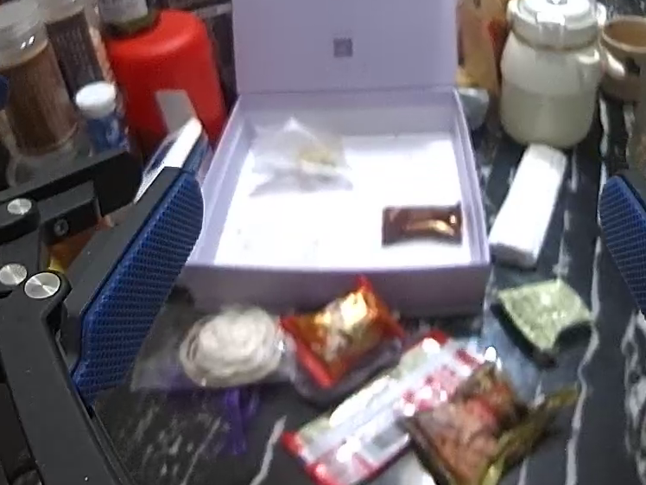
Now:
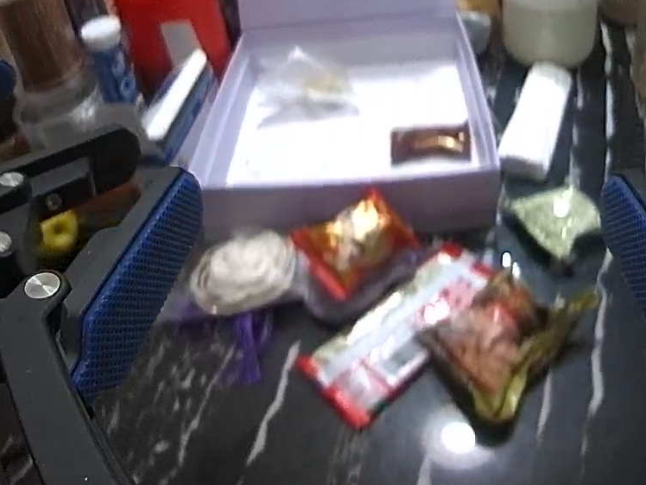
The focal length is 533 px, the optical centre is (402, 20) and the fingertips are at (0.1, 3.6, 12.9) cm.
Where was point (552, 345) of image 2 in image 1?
[530, 436]
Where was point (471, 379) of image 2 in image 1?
[448, 469]
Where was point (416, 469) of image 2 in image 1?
out of view
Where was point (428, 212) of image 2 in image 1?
[416, 299]
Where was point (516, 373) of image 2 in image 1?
[493, 464]
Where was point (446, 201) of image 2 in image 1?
[434, 290]
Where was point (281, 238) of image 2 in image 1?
[269, 317]
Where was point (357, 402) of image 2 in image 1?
[339, 480]
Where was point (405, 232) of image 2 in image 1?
[392, 323]
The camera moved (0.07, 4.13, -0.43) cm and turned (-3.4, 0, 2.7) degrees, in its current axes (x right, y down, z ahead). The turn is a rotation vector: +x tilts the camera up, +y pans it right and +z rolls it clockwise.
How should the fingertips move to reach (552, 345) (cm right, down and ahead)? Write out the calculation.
Match in image 1: (530, 436)
Lens distortion: too large to triangulate
Depth by eye ≈ 25.2 cm
Right of the camera ≈ 8.5 cm
Down from the camera ≈ 18.4 cm
From the fingertips = (right, down, depth) - fingertips = (8.5, 18.4, 25.2) - (0.1, 3.6, 12.9) = (8.4, 14.8, 12.3) cm
If I closed now, would that point be between the fingertips? no
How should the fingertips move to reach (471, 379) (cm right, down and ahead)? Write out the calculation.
Match in image 1: (448, 469)
Lens distortion: too large to triangulate
Depth by eye ≈ 22.8 cm
Right of the camera ≈ 3.6 cm
Down from the camera ≈ 18.5 cm
From the fingertips = (right, down, depth) - fingertips = (3.6, 18.5, 22.8) - (0.1, 3.6, 12.9) = (3.5, 14.9, 9.9) cm
If I closed now, would that point be between the fingertips? no
